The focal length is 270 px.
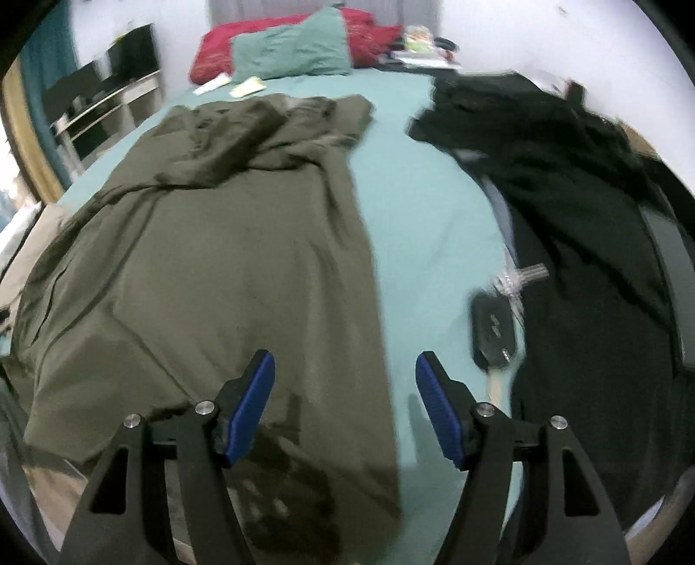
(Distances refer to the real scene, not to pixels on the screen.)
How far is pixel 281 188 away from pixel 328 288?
15.0cm

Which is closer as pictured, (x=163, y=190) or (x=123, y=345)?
(x=123, y=345)

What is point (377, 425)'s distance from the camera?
6.06 inches

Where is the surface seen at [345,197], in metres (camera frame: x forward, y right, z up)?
(0.257, 0.000, 0.091)

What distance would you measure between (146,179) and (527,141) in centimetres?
55.3

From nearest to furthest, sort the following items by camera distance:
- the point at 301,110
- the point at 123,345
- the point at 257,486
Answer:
the point at 257,486, the point at 123,345, the point at 301,110

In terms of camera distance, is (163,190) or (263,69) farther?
(263,69)

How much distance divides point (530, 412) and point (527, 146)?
0.924ft

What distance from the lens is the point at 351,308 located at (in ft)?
0.67

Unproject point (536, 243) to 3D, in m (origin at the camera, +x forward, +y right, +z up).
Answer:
(0.212, 0.188, 0.044)

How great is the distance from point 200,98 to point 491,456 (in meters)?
1.37

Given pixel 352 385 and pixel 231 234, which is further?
pixel 231 234

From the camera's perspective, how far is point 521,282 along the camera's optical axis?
0.651 feet

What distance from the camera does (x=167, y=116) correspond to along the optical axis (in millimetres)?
368

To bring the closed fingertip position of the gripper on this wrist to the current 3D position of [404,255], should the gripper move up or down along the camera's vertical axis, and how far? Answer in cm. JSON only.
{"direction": "up", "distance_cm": 6.6}

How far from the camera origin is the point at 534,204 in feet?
0.71

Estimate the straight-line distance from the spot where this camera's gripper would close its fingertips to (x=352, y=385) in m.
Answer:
0.05

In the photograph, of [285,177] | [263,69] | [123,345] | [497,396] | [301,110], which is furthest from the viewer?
[263,69]

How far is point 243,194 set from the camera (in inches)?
11.36

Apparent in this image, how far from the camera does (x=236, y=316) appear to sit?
7.77 inches

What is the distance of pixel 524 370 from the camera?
155 mm

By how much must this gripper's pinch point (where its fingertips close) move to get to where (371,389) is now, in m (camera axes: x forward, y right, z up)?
(0.039, 0.016, -0.031)

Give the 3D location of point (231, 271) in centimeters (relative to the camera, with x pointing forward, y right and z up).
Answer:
(22.0, -10.0, 1.5)

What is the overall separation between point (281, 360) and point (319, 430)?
5.6cm

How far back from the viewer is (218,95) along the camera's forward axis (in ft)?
2.60

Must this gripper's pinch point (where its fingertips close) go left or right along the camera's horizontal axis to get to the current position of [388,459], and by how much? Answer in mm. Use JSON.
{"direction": "right", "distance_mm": 26}

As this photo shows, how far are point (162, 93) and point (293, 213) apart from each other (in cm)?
222.4
